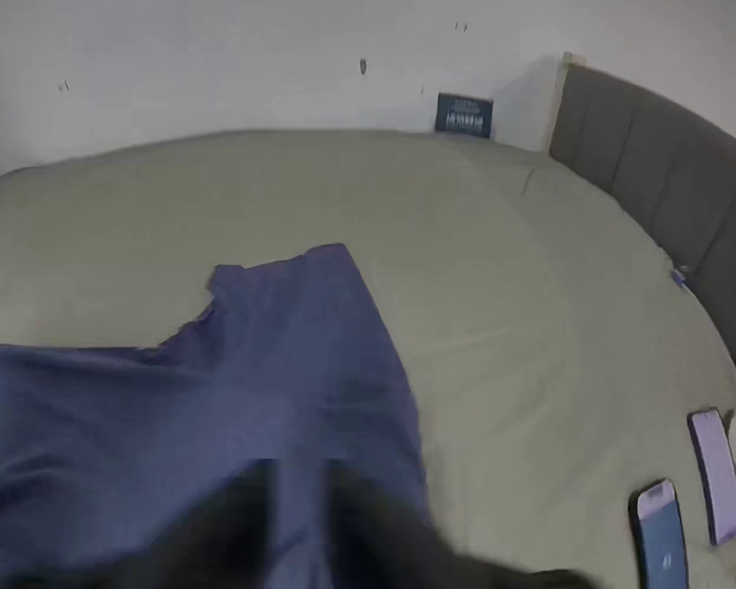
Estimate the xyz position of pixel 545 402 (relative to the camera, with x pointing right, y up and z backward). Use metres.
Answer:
(0.171, -0.096, -0.284)

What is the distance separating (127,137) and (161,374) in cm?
100.3

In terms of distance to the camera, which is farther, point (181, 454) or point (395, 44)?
point (395, 44)

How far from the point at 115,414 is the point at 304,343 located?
0.598 ft

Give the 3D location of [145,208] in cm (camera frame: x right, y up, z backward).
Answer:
(-38.3, 16.1, -49.0)

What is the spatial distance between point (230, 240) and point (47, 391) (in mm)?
295

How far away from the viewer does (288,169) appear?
2.044 ft

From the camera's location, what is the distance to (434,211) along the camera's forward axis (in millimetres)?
517

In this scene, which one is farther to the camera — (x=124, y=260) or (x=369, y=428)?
(x=124, y=260)

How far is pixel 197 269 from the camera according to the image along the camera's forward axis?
37.2 cm

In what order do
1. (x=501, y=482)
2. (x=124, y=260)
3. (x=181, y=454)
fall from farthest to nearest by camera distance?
1. (x=124, y=260)
2. (x=501, y=482)
3. (x=181, y=454)

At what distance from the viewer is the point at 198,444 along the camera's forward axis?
21.2 centimetres

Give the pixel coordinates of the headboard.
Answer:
(717, 244)

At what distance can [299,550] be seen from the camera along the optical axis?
173 millimetres

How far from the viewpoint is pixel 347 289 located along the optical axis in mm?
359

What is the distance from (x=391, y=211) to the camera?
19.95 inches

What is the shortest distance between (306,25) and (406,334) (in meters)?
0.877

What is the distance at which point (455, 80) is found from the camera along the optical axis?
850 mm
